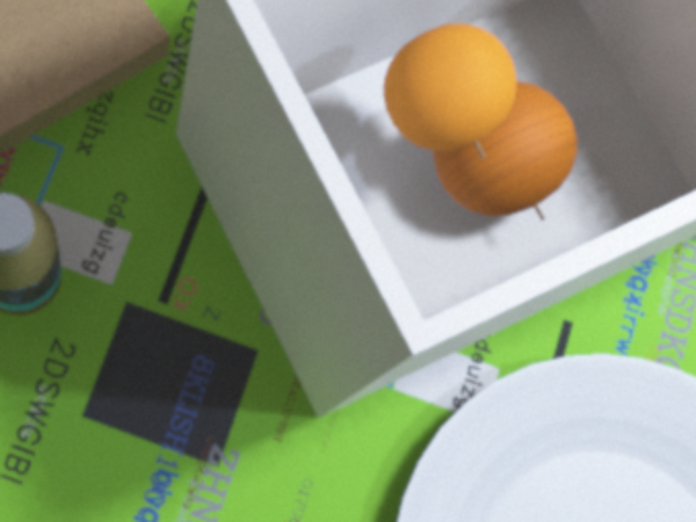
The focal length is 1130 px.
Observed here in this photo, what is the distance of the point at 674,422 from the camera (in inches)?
28.30

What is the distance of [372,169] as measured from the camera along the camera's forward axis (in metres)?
0.733

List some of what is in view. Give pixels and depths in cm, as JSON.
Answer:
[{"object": "bottle", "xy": [13, 253], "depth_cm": 57.3}, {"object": "box", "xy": [5, 5], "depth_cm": 68.3}]

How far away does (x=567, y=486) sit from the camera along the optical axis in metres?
0.704

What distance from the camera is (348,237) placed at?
493mm

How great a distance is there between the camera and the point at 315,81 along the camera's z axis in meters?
0.721

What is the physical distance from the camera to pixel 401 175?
0.736 m

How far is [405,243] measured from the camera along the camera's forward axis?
0.724 metres
